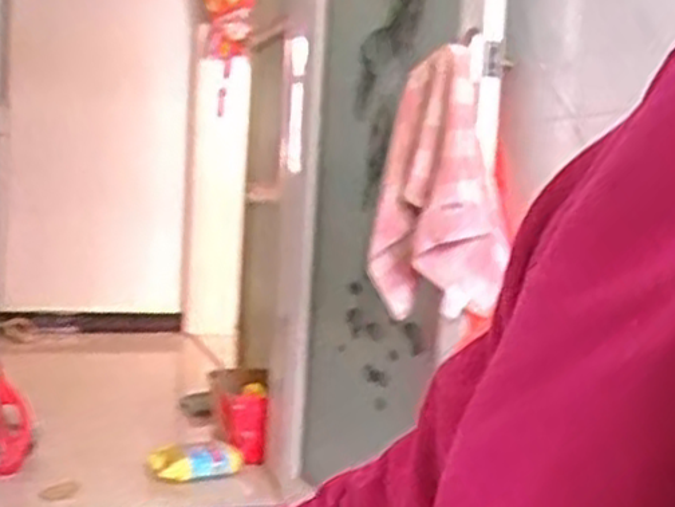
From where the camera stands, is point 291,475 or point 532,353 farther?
point 291,475

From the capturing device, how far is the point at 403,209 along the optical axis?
155.7 cm

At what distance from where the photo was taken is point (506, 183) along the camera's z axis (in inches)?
59.77

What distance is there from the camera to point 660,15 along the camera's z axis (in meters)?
1.387

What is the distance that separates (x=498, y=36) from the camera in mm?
1507

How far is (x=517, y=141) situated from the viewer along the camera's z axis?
1530 mm

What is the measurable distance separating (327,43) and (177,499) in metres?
1.058

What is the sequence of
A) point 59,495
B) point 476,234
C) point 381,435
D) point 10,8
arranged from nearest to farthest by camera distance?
point 476,234
point 381,435
point 10,8
point 59,495

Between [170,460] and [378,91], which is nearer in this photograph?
[378,91]

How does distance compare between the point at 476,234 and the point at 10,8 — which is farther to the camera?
the point at 10,8

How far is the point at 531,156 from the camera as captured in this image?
5.044 ft

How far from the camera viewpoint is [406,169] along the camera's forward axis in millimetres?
1523

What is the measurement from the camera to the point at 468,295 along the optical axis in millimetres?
1483

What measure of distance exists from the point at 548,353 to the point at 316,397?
179.5 cm

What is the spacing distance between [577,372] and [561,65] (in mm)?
1335

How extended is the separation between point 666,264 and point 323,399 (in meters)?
1.810

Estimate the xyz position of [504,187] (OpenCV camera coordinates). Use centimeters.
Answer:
(26.1, -10.4, 151.4)

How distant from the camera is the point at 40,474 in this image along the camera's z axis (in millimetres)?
2264

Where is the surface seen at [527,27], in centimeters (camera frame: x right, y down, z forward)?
(29.5, -35.2, 150.6)

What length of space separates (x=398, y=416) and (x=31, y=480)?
1025 millimetres

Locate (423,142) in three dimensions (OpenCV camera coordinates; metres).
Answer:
(0.135, -0.173, 1.506)

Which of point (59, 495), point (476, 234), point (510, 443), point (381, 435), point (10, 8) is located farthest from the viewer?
point (59, 495)

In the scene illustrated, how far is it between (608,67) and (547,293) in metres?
1.275
